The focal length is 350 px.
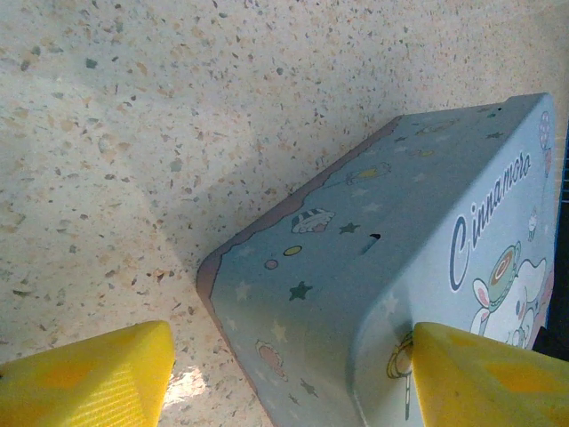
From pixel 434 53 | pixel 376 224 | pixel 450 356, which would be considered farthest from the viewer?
pixel 434 53

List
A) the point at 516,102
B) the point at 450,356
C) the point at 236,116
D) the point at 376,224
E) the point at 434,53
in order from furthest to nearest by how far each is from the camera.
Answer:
the point at 434,53
the point at 516,102
the point at 236,116
the point at 376,224
the point at 450,356

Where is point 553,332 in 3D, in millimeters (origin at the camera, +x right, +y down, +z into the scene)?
(484, 214, 616)

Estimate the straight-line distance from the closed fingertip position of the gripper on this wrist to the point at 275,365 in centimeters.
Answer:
2.1

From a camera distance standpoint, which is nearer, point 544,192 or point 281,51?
point 281,51

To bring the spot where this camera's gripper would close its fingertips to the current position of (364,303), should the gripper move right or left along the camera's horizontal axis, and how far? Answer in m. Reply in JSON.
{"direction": "right", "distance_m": 0.018}

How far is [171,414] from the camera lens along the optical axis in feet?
0.424

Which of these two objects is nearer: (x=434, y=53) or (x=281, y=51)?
(x=281, y=51)

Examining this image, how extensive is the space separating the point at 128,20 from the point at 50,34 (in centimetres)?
2.3

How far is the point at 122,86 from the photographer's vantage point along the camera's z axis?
10.7cm

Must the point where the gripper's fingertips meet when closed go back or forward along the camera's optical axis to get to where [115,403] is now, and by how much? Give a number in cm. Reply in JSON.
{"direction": "back", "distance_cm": 2.7}

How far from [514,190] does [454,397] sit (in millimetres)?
101

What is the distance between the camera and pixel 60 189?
9.9cm

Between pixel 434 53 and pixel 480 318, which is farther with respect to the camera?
pixel 434 53

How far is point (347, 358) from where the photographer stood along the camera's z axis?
0.076 metres

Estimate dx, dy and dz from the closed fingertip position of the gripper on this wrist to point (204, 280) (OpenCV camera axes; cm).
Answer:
(-3.0, -0.9, 3.4)

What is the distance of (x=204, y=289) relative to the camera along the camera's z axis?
12.7 cm

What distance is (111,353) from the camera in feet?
0.235

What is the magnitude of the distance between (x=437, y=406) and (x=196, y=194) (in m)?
0.098

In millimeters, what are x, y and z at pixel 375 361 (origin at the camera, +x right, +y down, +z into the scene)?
(22, 35, 81)

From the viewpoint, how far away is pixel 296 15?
0.151 m

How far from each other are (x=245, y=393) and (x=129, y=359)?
96 mm

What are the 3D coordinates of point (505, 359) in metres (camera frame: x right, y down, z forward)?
(0.045, 0.030, 0.070)

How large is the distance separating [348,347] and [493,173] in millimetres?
86

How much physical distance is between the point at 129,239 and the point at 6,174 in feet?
0.122

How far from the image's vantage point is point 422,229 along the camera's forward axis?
0.326 feet

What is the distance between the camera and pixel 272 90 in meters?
0.147
